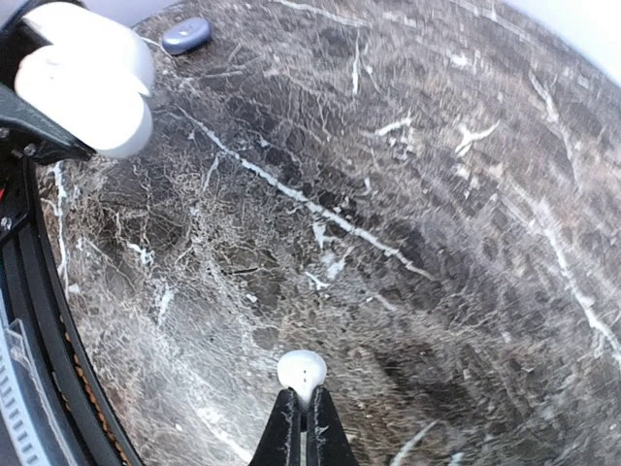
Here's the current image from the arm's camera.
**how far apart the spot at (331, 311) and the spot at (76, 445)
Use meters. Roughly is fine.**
approx. 0.23m

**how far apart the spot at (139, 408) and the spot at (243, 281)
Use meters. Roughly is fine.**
approx. 0.12m

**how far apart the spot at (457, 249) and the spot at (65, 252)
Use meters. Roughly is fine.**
approx. 0.33m

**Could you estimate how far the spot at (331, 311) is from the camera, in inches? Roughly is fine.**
approx. 8in

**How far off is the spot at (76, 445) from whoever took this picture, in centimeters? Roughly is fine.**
approx. 18cm

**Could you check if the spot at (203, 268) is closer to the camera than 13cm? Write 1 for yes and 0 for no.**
0

